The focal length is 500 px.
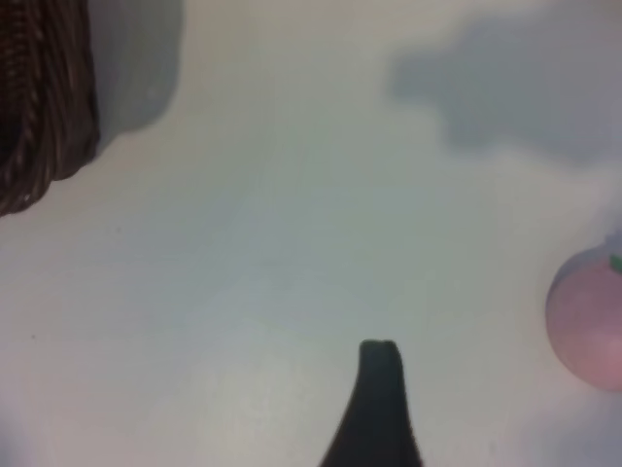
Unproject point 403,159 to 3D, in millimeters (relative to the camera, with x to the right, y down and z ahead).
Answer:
(42, -30, 232)

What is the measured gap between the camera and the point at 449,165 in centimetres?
23.1

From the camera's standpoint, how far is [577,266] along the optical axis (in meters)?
0.224

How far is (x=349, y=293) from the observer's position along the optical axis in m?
0.230

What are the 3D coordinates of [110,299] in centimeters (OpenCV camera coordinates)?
(-9.7, 3.6, 23.8)

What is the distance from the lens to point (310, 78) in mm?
238

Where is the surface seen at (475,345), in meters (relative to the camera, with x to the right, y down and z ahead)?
(0.073, 0.055, 0.225)

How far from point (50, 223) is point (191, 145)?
0.078 meters

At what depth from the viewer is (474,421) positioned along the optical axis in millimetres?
224

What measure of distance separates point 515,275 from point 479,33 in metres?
0.113

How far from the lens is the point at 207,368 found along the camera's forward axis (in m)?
0.233

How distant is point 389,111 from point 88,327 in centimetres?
17.4

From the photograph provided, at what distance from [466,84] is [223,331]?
0.161 metres

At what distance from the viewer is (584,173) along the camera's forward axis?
22.7 centimetres

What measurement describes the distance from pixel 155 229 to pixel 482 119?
16.1 cm

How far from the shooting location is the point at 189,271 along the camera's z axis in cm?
23.6

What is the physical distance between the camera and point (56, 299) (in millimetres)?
239

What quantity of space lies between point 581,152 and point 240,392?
0.623 feet
